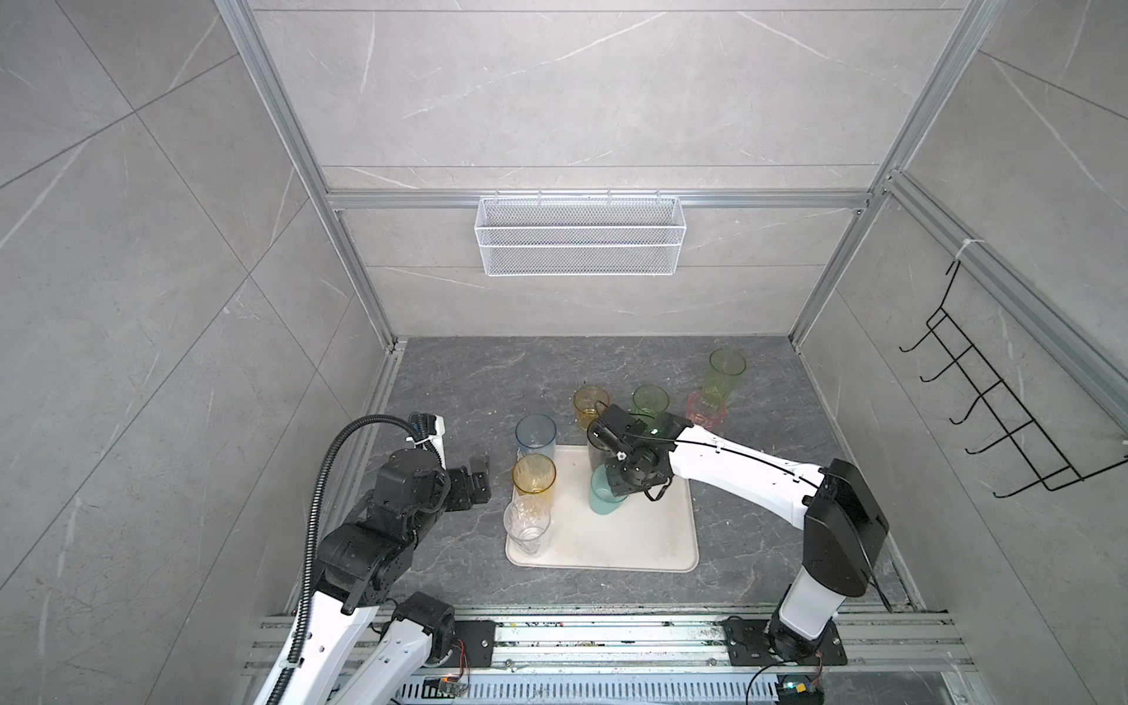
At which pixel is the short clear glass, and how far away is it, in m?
(526, 527), 0.878 m
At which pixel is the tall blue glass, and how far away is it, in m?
(536, 428), 0.874 m
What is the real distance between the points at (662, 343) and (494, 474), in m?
0.596
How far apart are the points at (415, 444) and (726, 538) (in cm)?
65.2
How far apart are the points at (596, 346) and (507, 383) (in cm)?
27.4
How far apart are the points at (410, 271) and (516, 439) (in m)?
0.551
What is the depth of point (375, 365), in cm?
123.4
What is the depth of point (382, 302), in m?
1.179
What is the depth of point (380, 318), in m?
1.188
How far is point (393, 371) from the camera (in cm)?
119.2
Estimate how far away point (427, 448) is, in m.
0.576
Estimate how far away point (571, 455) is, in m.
0.984
